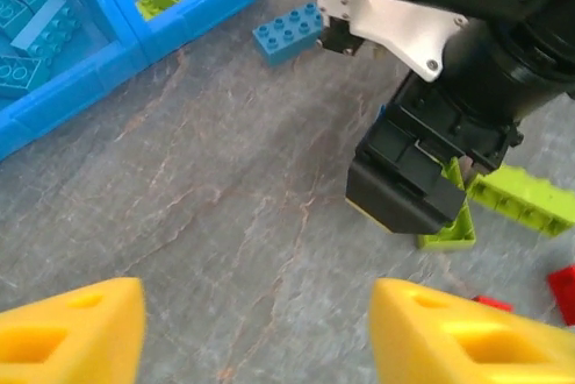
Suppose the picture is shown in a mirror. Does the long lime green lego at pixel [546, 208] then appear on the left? yes
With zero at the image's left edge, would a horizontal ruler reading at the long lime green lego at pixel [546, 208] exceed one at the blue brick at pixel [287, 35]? yes
